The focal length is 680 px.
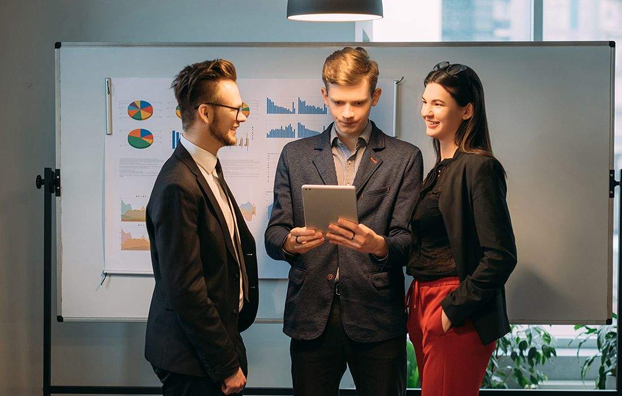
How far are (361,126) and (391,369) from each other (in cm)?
87

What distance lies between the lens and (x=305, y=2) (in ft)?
8.16

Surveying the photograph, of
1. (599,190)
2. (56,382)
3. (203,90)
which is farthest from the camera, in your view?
(56,382)

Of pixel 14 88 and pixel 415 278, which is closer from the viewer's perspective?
pixel 415 278

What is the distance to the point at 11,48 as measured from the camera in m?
3.56

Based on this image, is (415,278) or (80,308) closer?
(415,278)

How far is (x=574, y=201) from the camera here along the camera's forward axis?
3094 mm

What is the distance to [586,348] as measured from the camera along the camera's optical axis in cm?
418

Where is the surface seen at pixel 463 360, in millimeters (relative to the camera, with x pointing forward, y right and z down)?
(2209, 494, 527)

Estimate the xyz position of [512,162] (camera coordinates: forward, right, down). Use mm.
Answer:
(3107, 917, -164)

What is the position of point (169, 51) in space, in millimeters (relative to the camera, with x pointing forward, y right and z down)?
(3127, -650, -671)

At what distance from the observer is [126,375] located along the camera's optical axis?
373 cm

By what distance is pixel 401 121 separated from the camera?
10.1 feet

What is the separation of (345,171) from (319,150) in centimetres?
12

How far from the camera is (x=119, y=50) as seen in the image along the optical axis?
10.3ft

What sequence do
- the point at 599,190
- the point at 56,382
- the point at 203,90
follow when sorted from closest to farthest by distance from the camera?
the point at 203,90 → the point at 599,190 → the point at 56,382

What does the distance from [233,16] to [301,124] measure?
2.89 ft

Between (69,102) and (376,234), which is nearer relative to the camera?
(376,234)

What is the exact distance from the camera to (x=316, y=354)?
95.0 inches

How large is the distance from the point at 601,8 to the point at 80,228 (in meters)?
3.01

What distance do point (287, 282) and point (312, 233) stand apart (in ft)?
3.16

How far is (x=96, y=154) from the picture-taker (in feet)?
10.3

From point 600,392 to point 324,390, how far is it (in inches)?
67.2
